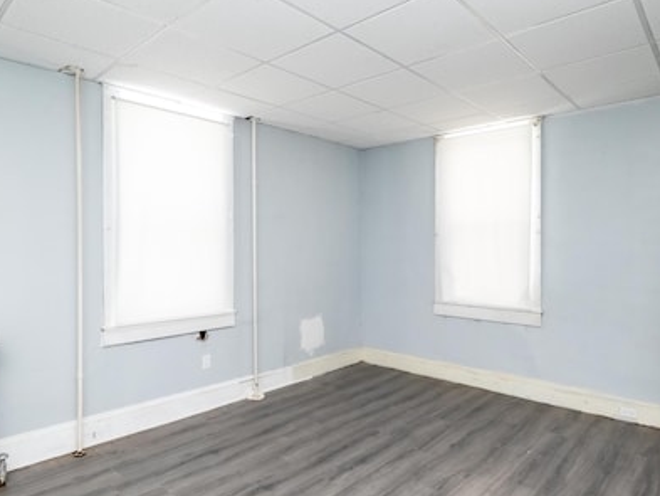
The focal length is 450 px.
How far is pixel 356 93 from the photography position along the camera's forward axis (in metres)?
3.49

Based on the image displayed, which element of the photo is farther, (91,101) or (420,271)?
(420,271)

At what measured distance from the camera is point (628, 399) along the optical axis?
3.58 meters

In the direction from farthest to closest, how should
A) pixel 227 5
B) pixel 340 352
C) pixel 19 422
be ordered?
pixel 340 352
pixel 19 422
pixel 227 5

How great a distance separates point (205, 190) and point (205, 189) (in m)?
0.01

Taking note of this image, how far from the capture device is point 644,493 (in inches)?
100

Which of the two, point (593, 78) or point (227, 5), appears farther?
point (593, 78)

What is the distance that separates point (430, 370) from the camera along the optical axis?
4864 mm

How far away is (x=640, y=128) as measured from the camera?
11.5 feet

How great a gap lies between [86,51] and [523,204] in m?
3.69

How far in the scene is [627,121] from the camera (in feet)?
11.8

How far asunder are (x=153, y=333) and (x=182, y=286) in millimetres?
436

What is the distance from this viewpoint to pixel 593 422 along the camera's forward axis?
11.7ft

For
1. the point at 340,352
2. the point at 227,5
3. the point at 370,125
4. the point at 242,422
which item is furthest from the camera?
the point at 340,352

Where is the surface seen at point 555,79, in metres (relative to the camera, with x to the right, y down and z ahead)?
(1.61, -1.20, 3.12)

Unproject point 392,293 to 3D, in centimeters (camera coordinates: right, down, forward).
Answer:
(74, 52, 524)

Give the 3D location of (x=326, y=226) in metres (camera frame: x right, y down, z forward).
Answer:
(-0.02, -0.25, 5.11)

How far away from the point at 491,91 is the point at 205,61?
6.86ft

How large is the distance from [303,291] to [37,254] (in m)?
2.43

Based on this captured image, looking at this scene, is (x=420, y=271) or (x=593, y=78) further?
(x=420, y=271)

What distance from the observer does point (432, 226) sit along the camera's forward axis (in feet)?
16.1

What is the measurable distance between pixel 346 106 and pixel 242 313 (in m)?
2.10

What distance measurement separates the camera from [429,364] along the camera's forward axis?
16.0ft
